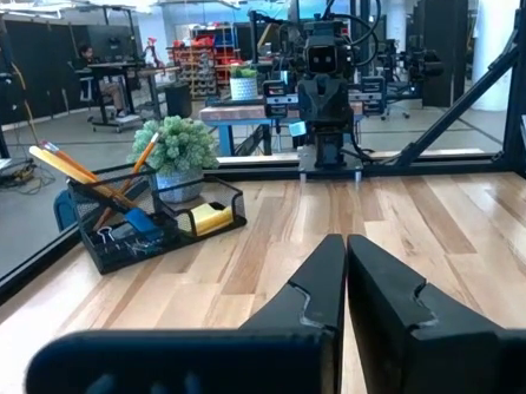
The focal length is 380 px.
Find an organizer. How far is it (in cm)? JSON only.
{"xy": [123, 248], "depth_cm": 48.8}
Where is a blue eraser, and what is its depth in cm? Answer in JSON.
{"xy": [137, 217], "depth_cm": 52.2}
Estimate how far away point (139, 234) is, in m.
0.506
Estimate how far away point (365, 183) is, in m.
0.742
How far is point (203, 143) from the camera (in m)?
0.671
